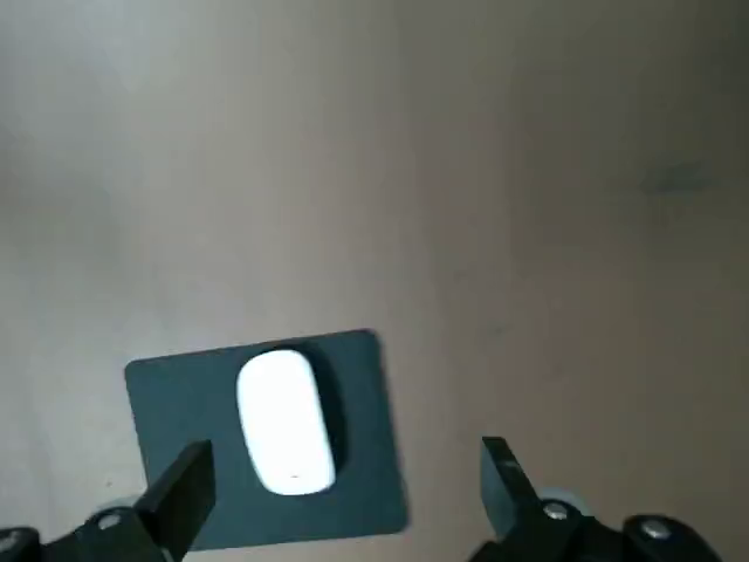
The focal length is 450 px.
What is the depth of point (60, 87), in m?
0.339
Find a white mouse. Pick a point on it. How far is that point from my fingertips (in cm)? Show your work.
Where the fingertips would meet: pixel (351, 441), depth ≈ 15.6 cm
White mouse: pixel (282, 420), depth ≈ 33.5 cm
Ahead = object depth − fingertip depth = 33.5 − 15.6 = 17.9 cm
Right of the fingertips ≈ -6.1 cm
Down from the fingertips ≈ 4.8 cm
Straight-line distance = √(ahead² + right² + down²) = √(17.9² + (-6.1)² + 4.8²) = 19.5 cm
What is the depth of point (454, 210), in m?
0.324
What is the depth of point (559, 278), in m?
0.323
